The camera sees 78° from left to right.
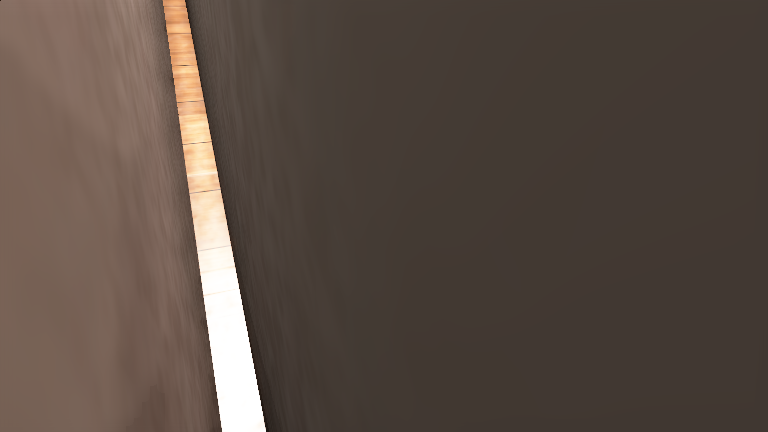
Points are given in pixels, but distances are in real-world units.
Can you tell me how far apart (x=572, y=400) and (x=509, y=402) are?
0.057ft

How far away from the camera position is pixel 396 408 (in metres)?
0.140

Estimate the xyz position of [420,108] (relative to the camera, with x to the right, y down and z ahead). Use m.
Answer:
(0.007, -0.021, 0.094)

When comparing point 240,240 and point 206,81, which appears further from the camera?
point 206,81

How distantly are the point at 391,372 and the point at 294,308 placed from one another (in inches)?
7.49

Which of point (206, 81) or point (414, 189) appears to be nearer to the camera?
point (414, 189)

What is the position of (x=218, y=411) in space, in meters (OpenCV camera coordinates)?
(-0.398, 0.470, 1.151)

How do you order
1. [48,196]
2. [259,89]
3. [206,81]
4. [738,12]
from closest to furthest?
[738,12]
[48,196]
[259,89]
[206,81]

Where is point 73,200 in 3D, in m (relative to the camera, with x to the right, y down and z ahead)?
(-0.144, -0.007, 0.222)

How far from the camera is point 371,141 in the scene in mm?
124

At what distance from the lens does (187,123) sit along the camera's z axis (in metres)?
1.810

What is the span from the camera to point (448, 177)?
8.8cm

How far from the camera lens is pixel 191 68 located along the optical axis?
2.016 meters

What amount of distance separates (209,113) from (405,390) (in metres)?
1.473

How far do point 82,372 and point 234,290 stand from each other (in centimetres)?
127.1

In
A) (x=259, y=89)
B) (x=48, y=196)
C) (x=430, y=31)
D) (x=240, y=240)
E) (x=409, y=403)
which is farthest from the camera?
(x=240, y=240)

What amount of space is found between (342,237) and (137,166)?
36.5 centimetres

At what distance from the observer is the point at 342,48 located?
135 mm

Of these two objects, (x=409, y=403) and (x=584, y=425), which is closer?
(x=584, y=425)

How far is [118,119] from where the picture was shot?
38.9cm

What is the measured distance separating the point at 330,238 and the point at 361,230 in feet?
0.143

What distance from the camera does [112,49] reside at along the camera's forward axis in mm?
420

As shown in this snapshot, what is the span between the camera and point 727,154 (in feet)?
0.133
